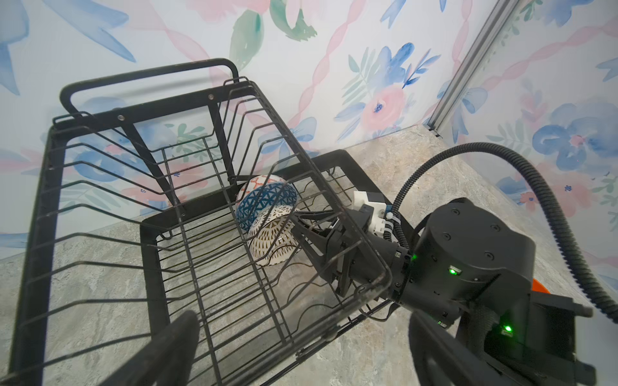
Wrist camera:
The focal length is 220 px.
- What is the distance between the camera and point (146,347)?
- Point (146,347) sits 7.1 centimeters from the camera.
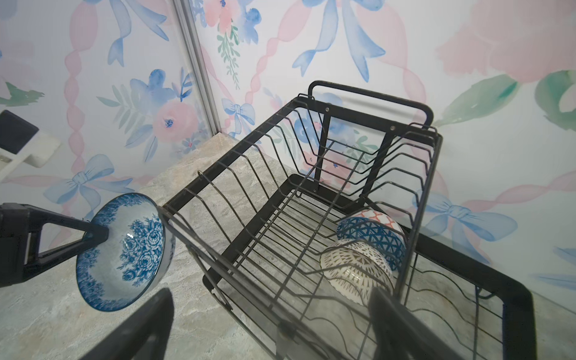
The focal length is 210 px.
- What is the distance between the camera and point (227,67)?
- Point (227,67) sits 54.3 centimeters from the camera.
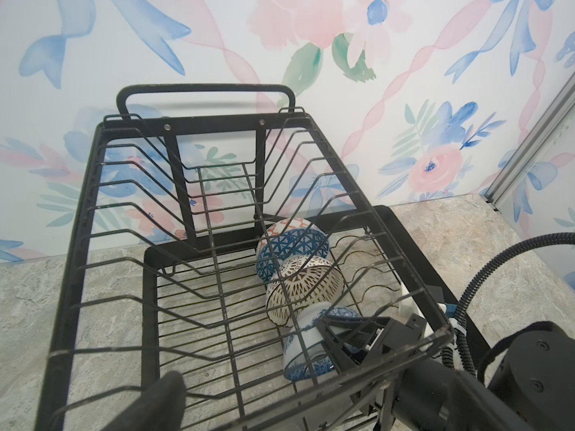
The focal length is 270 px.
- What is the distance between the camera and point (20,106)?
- Point (20,106) sits 34.2 centimeters from the camera.
